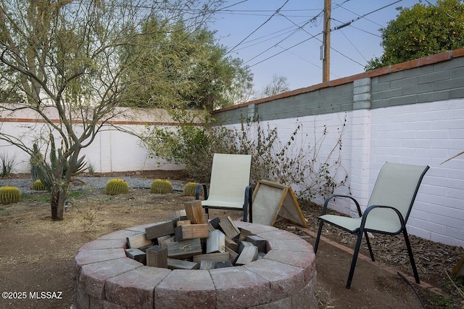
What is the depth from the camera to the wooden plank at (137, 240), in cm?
236.7
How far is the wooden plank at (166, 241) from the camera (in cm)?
237.9
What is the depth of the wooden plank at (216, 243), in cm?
230.7
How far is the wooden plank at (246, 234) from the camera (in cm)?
261.5
